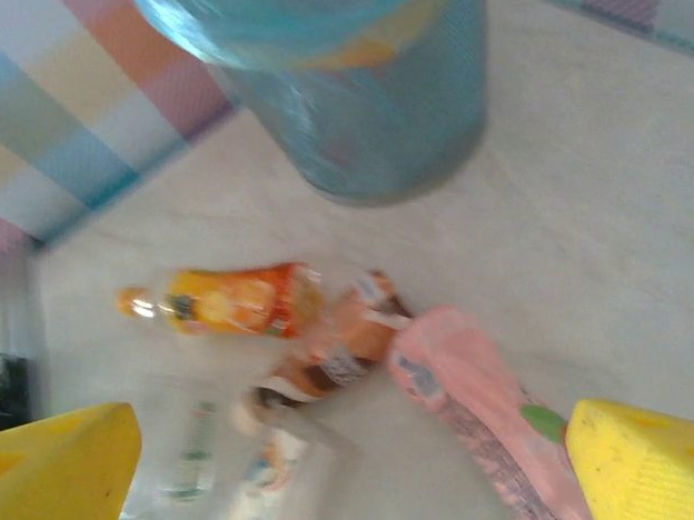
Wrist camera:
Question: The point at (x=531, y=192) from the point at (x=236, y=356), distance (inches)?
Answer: approx. 11.9 in

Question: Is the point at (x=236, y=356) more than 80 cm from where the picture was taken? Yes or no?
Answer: no

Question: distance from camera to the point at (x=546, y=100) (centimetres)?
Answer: approx. 42.9 cm

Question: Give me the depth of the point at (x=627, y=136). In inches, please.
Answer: approx. 14.9 in

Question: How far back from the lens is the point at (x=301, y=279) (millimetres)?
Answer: approx. 360 mm

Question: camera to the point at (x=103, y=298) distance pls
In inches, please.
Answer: approx. 19.9 in

